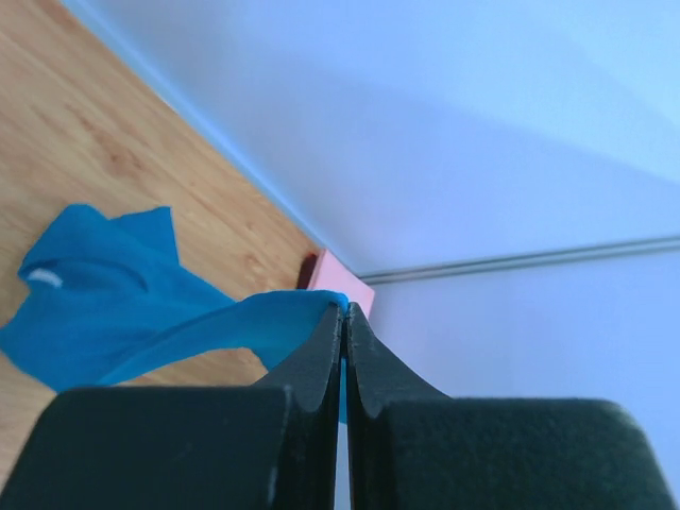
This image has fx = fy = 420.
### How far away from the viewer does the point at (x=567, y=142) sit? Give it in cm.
69.3

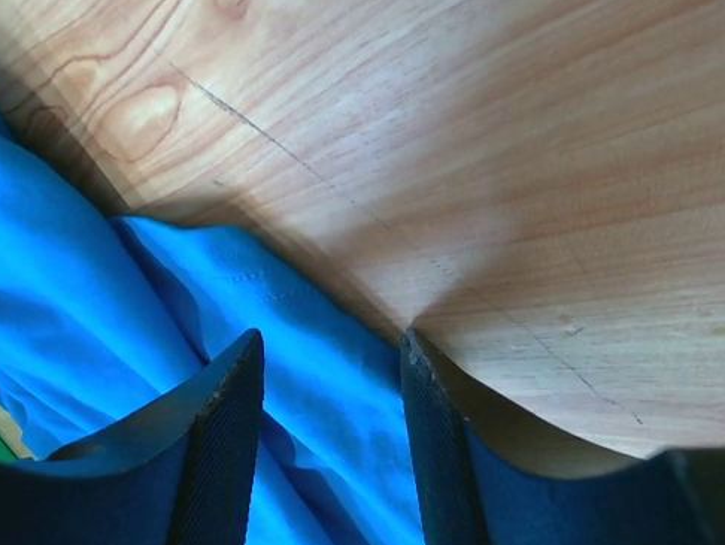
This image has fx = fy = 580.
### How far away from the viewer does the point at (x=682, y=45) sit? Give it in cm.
8.1

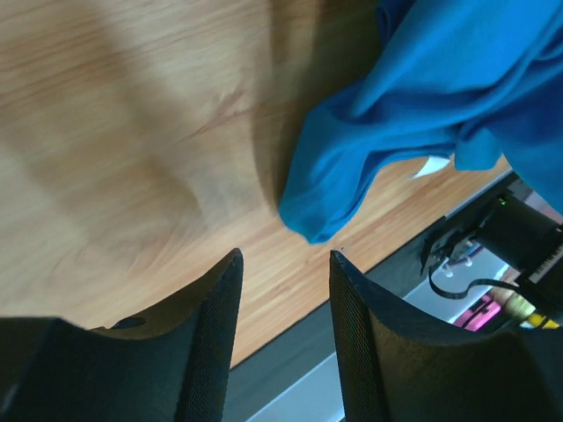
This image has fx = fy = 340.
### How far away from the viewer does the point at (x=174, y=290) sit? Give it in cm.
16.8

